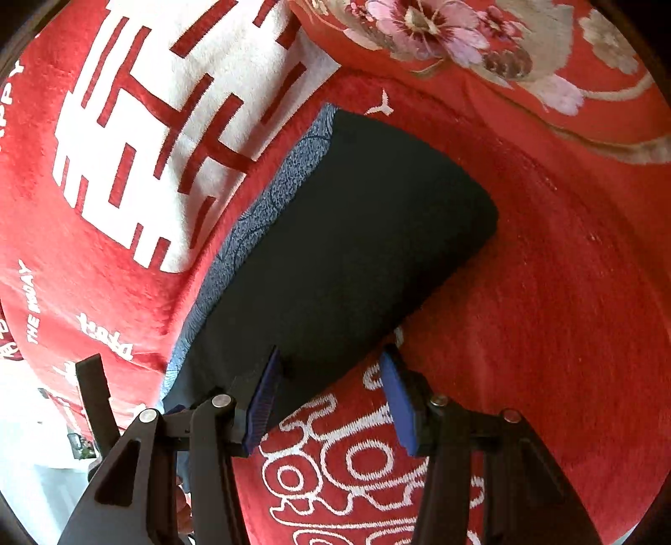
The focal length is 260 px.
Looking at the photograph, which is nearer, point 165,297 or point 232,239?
point 232,239

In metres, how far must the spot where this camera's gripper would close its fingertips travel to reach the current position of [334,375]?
0.019

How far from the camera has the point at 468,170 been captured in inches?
4.25

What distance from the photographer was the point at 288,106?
0.748 feet

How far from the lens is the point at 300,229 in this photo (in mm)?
159

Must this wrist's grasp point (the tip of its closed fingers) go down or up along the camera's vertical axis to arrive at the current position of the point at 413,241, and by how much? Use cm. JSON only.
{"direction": "up", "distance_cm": 5.5}

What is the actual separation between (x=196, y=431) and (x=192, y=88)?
26.6 cm

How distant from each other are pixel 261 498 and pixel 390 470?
16.3 cm

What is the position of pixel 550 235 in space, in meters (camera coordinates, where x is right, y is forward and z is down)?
(0.094, 0.079, -0.021)

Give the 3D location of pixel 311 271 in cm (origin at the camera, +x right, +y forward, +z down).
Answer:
(-1.1, 14.9, -0.8)

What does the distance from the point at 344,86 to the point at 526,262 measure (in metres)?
0.224

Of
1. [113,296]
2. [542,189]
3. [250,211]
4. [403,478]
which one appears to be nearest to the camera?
[542,189]

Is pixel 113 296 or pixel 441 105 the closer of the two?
pixel 441 105

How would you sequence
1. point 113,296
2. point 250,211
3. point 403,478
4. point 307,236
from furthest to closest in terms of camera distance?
point 113,296 > point 250,211 > point 307,236 > point 403,478

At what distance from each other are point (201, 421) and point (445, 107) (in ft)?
0.613

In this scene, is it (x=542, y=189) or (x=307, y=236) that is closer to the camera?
(x=542, y=189)

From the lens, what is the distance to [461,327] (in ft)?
0.340

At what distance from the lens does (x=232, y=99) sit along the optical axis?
0.625ft

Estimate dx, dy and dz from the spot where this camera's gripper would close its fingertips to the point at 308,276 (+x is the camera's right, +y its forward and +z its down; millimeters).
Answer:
(-13, 21, -41)

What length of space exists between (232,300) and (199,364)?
11.1 cm

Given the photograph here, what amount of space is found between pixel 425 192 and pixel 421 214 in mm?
10

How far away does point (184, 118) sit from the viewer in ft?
0.597

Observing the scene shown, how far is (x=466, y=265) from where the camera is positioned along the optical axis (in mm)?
105

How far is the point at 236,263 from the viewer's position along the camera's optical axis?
8.11 inches

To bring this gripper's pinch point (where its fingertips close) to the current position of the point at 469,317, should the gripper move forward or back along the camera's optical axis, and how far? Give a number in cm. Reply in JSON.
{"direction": "back", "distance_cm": 2.8}

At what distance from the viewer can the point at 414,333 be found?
119 mm

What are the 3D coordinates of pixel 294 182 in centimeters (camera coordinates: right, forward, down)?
(-2.4, 16.5, -7.0)
